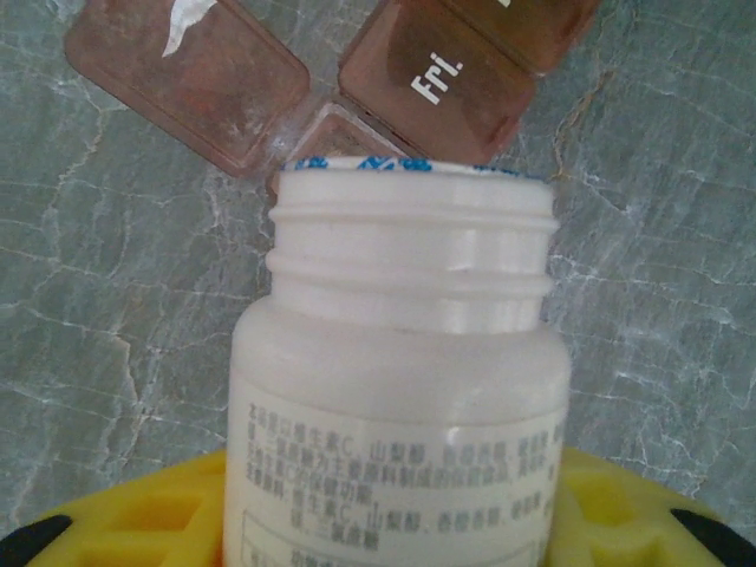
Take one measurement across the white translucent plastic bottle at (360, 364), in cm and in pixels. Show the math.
Real span ≈ 4.3 cm
Edges: (232, 359), (568, 373)
Span in pixels = √((568 - 232)² + (373 - 359)²) = 336 px
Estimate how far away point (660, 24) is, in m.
0.127
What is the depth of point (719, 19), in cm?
12.8
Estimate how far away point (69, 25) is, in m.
0.113
